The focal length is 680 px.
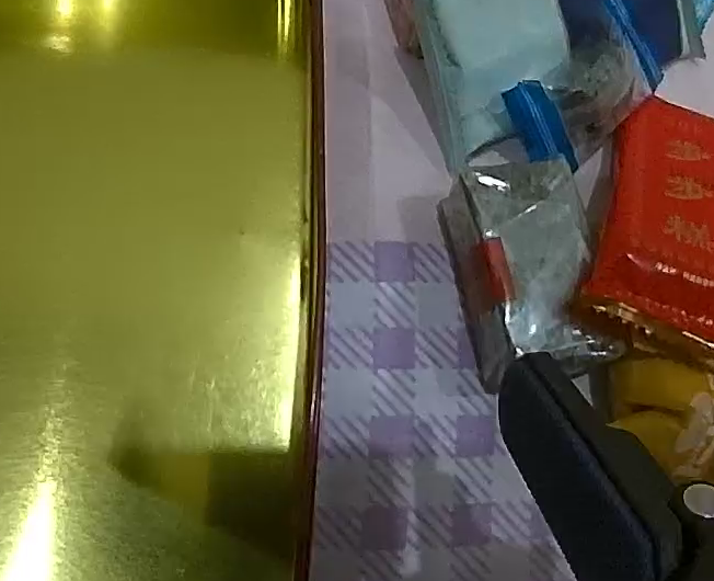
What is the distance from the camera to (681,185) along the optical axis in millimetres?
192

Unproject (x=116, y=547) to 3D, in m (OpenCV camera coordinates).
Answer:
(-0.064, 0.076, 0.174)

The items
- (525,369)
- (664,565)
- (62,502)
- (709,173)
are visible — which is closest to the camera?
(664,565)

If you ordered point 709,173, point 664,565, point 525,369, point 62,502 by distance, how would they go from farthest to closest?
point 709,173 → point 62,502 → point 525,369 → point 664,565

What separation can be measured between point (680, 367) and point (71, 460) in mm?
173

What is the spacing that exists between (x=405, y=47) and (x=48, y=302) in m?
0.147

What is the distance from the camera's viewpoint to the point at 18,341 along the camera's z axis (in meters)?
0.185

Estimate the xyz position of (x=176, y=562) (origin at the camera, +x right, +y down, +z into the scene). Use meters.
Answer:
(-0.047, 0.079, 0.176)

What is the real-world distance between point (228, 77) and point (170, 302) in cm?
7.9

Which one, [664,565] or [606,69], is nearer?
[664,565]

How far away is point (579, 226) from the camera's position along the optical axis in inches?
7.44

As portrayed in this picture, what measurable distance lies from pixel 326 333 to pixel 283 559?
6.7 centimetres

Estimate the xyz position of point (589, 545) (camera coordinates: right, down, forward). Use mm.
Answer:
(34, 37, 87)

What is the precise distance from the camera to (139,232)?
199 mm

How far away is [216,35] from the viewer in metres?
0.219

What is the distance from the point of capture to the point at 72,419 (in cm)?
18.2

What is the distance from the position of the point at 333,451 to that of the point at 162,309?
0.212ft

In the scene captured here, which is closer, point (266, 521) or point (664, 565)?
point (664, 565)

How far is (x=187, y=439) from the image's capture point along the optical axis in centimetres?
18.5

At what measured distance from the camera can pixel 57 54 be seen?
210mm

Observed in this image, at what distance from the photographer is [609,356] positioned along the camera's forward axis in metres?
0.184
